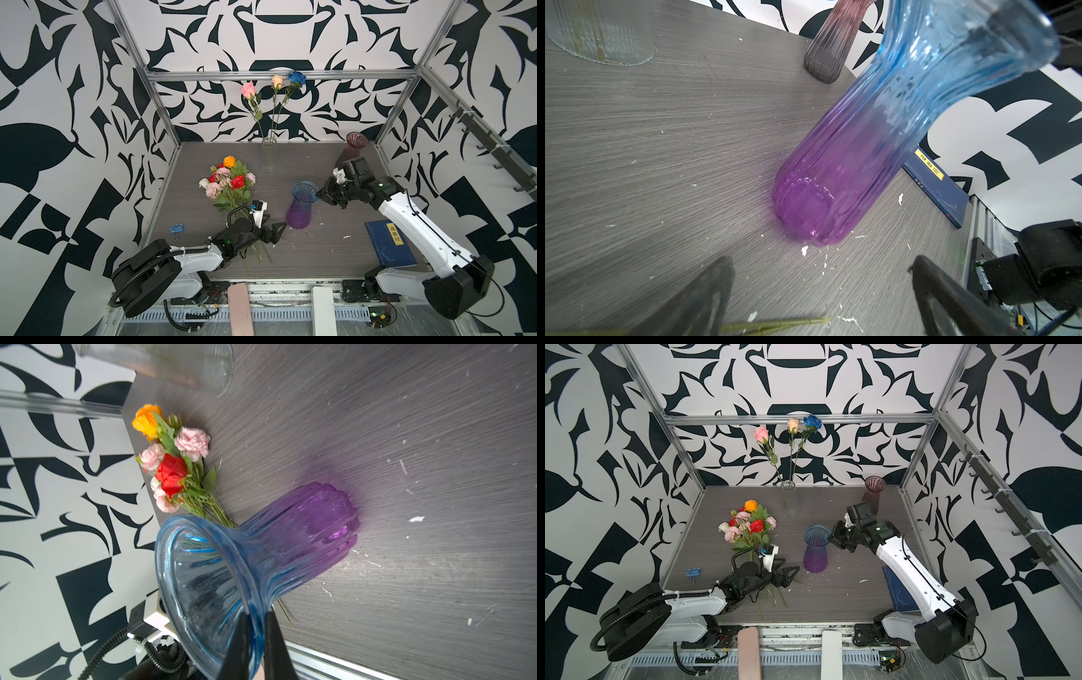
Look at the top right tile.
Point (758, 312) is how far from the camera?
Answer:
6.2in
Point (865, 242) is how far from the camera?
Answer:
10.2in
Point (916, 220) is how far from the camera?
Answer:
13.8in
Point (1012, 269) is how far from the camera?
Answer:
11.6in
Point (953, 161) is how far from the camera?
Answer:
23.4in
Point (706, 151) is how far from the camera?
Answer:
8.6in
